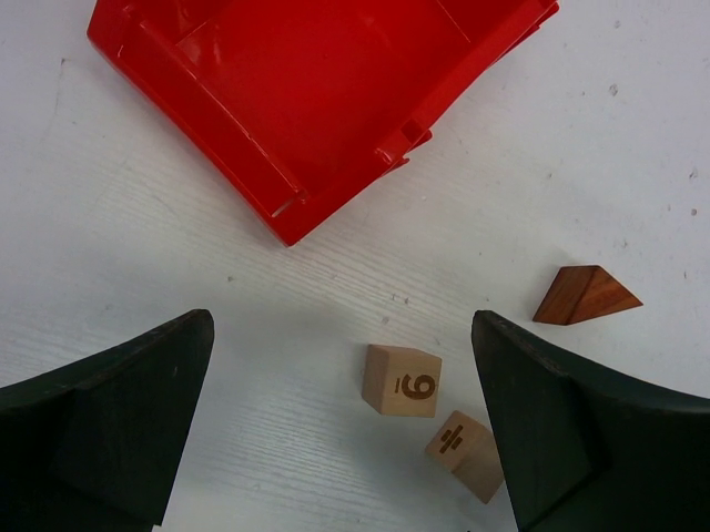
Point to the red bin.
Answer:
[322, 89]

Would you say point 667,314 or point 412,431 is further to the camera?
point 667,314

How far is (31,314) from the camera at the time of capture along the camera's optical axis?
187 mm

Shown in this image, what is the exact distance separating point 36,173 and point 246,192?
95mm

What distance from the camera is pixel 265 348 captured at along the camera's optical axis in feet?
0.71

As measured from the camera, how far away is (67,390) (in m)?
0.08

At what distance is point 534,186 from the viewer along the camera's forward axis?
270 millimetres

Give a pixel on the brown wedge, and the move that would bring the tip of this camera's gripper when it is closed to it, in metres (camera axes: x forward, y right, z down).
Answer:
(585,295), offset (0.096, 0.135, -0.010)

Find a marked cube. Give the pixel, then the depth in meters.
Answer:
[457,446], 0.226 meters

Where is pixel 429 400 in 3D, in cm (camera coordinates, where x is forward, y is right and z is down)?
(21.2, 3.3, 6.5)

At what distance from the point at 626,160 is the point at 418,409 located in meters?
0.23

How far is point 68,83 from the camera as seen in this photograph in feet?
0.64

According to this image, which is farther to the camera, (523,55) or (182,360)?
(523,55)

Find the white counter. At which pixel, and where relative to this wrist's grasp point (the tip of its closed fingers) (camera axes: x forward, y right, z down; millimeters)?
(133,255), offset (52, -98, -31)

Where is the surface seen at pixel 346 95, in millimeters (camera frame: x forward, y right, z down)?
(231, -8, -93)

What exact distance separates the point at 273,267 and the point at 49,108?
122 mm

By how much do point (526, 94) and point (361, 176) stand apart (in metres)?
0.16

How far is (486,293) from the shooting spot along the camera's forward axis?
25.7 cm

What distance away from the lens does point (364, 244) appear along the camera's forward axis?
234mm

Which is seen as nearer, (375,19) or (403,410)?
(403,410)

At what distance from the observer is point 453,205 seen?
25.2 cm
